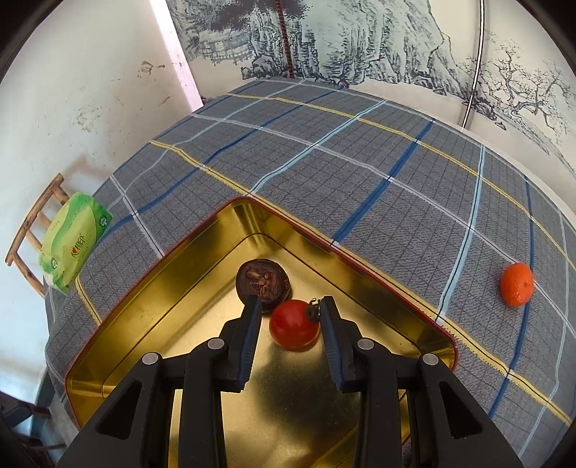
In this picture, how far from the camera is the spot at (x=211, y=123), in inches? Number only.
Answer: 14
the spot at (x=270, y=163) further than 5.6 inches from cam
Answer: Yes
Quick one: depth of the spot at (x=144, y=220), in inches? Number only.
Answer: 9
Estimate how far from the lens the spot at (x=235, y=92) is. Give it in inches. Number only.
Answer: 17
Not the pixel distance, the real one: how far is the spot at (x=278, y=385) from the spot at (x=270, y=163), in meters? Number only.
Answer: 0.23
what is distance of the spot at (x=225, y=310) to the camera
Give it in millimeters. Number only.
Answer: 161
